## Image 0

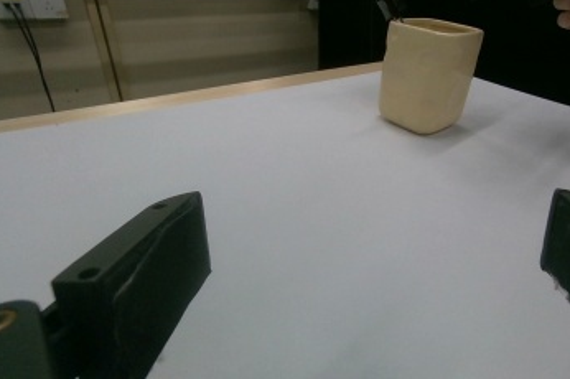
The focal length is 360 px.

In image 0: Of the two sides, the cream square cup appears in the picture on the right.
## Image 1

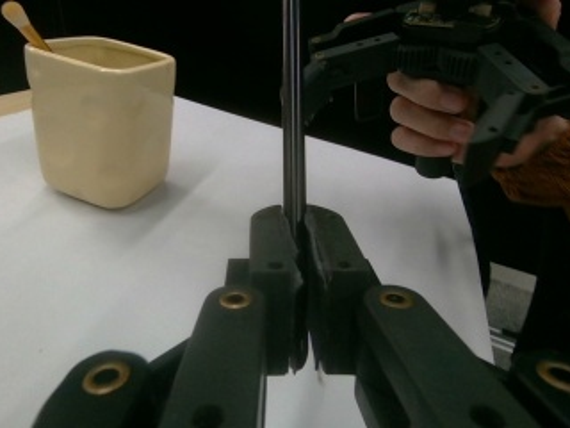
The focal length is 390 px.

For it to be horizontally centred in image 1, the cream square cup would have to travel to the right.
